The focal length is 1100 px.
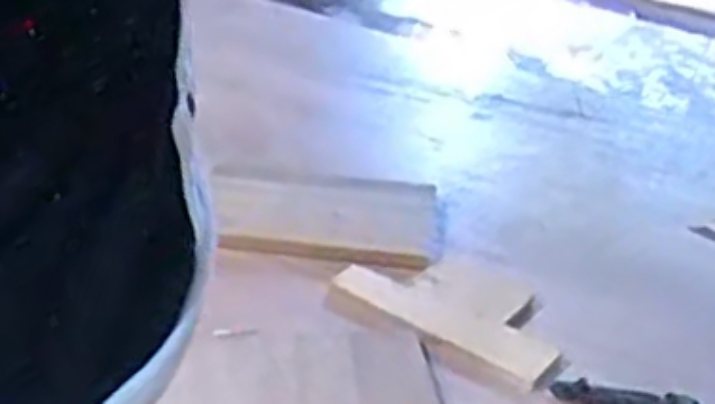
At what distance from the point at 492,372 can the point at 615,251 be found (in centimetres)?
24.4

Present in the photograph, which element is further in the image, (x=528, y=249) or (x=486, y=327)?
(x=528, y=249)

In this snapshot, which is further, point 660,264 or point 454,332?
point 660,264

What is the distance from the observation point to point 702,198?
110.1cm

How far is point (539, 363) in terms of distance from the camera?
34.02 inches

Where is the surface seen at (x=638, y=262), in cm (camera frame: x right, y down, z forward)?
(26.5, 5.7, 102.2)

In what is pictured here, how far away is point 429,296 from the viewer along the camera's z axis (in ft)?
3.075

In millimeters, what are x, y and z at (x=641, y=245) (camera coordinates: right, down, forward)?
(274, 42, 1044)

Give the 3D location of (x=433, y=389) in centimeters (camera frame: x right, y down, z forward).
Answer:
(5.8, 14.4, 84.1)

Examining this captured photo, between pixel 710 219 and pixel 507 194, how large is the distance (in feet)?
0.674

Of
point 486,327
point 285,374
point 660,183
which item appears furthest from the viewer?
point 660,183

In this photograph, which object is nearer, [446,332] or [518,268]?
[446,332]

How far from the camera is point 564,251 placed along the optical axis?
1039 mm

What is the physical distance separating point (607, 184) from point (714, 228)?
0.387ft

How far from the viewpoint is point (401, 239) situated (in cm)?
102.0

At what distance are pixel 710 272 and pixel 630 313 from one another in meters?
0.115

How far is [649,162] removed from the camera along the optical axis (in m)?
1.151

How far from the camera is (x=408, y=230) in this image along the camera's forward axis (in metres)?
1.033

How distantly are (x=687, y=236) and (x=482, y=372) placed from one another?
31.7 centimetres

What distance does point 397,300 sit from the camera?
3.024 ft

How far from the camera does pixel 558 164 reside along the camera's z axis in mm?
1172

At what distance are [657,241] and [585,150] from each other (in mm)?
169

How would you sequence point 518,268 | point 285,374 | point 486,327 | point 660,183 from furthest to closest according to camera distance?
point 660,183, point 518,268, point 486,327, point 285,374
